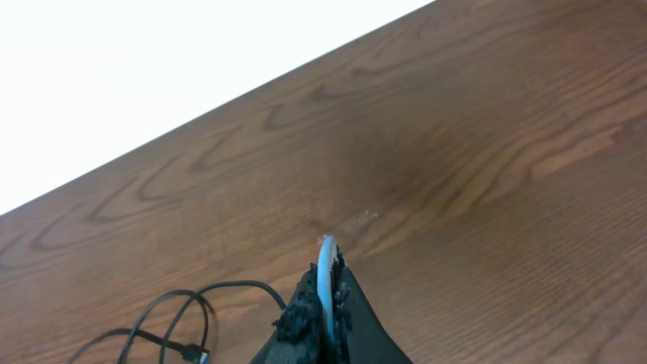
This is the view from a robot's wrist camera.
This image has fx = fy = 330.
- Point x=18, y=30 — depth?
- Approximately 39.0 cm.
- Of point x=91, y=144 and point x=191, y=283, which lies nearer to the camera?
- Going with point x=191, y=283.
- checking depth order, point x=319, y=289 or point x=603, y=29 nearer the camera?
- Point x=319, y=289, by the look of it.
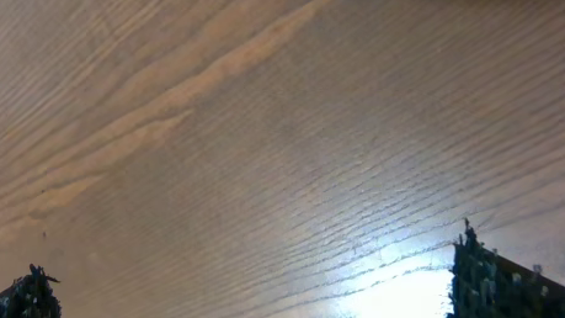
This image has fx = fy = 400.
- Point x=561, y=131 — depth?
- Approximately 23.1 cm.
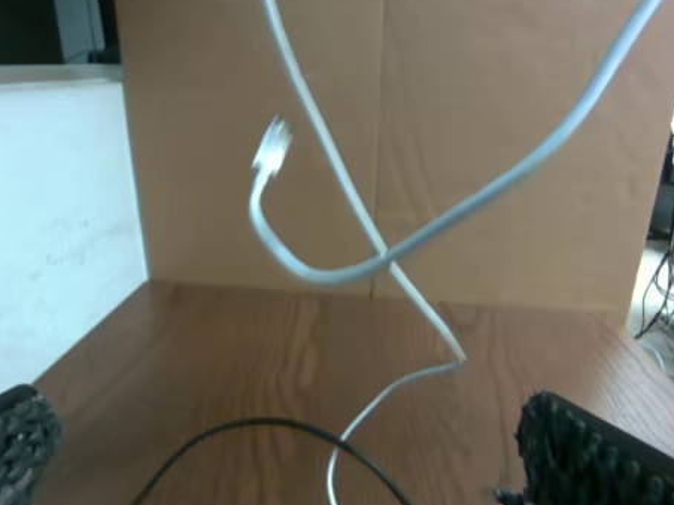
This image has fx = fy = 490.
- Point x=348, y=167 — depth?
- Approximately 78.1 cm.
